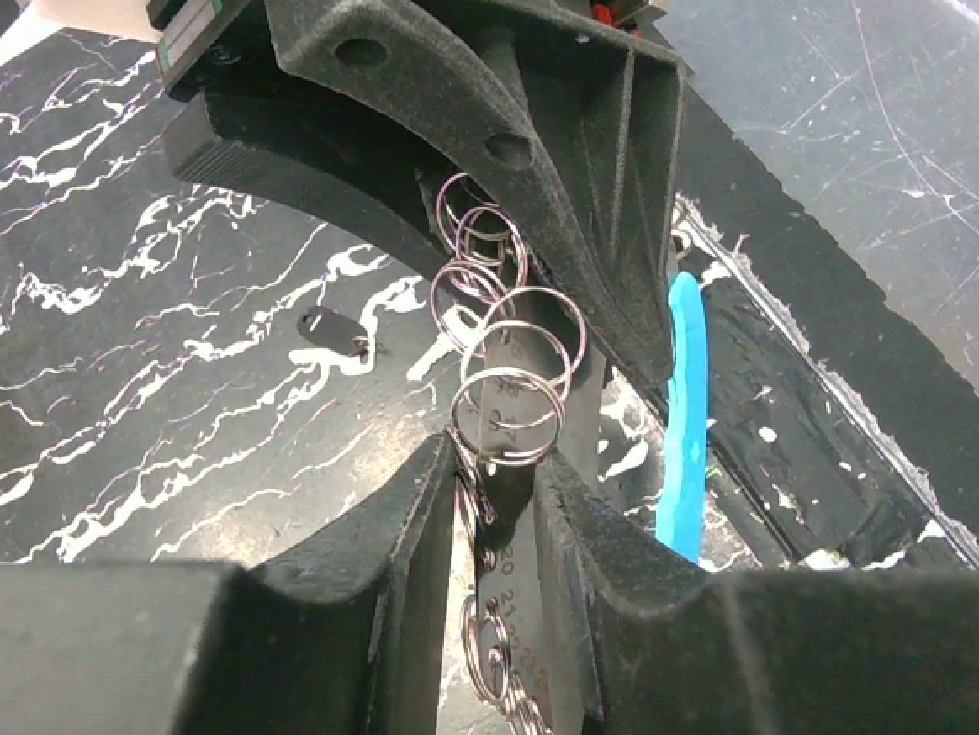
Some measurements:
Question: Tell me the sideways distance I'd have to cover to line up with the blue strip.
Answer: Looks like 59 mm right.

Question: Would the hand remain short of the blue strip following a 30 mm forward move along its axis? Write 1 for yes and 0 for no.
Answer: 0

